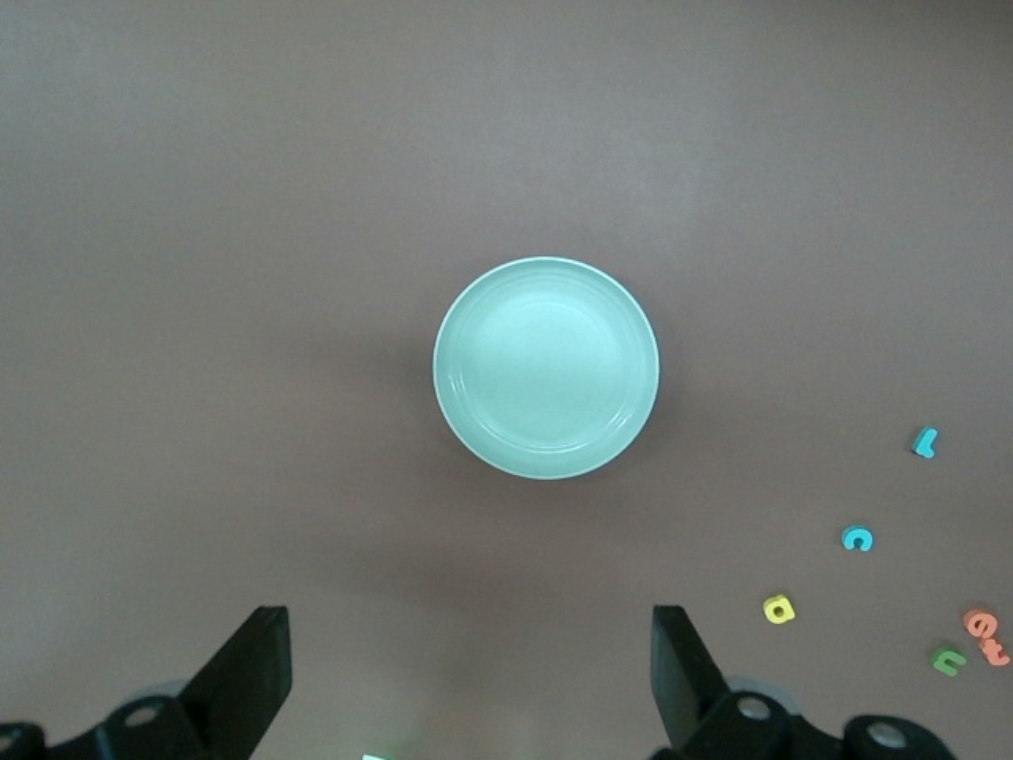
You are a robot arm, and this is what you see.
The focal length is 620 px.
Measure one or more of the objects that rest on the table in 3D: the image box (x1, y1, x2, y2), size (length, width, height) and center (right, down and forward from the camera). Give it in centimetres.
light turquoise plate: [434, 258, 658, 480]; [19.2, 19.0, 2.0]; [3.5, -0.9, 54.9] cm

